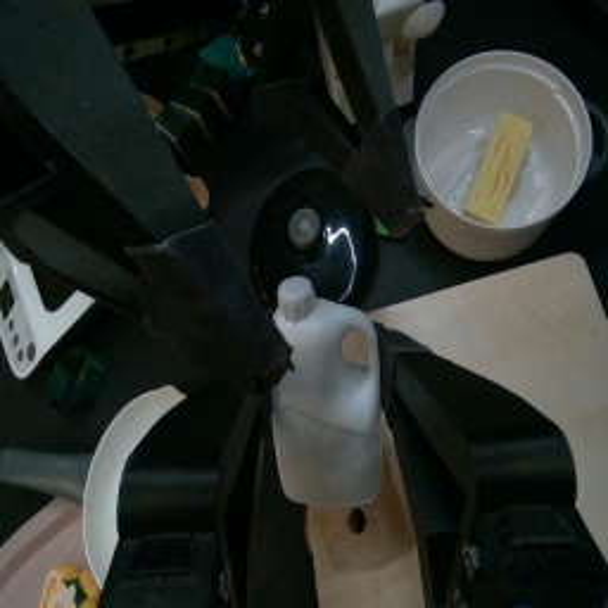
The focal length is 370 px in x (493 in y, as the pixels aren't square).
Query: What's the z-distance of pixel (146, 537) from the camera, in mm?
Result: About 71 mm.
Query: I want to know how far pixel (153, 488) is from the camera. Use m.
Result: About 0.071 m.
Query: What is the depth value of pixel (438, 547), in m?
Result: About 0.101 m.
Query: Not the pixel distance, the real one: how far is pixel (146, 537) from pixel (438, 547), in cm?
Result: About 7.5 cm.
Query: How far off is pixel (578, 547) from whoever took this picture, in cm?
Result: About 6.8 cm.
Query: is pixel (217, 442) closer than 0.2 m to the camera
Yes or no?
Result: Yes.
